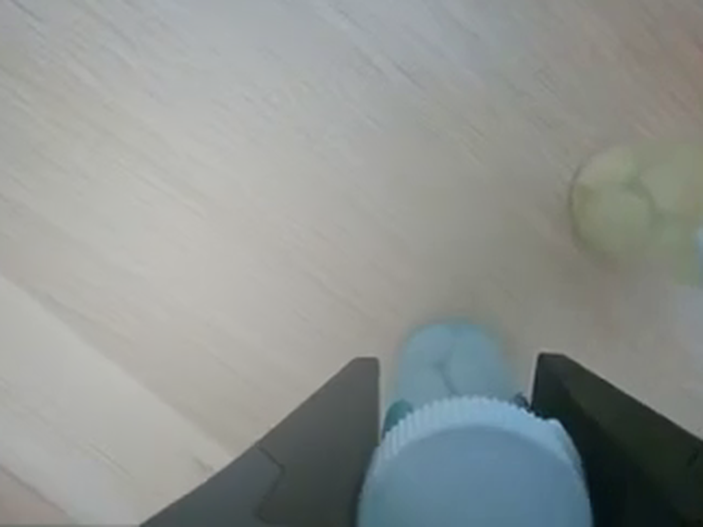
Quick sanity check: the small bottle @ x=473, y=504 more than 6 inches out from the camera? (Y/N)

N

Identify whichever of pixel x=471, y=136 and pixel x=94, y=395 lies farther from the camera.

pixel x=94, y=395

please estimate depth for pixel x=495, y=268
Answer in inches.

5.3 inches

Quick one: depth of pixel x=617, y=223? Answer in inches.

4.8 inches

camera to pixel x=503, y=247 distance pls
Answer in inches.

5.2 inches

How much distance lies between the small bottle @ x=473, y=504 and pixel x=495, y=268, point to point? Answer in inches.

2.7 inches

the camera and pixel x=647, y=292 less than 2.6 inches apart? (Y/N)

N

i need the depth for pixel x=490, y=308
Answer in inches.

5.3 inches

